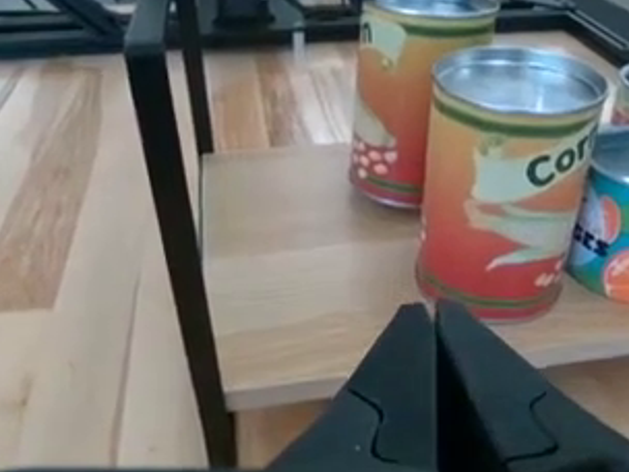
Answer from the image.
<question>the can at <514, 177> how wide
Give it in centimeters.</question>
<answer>6 centimeters</answer>
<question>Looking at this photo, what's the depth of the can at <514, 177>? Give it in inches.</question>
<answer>10 inches</answer>
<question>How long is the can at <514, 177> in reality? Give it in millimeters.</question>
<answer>116 millimeters</answer>
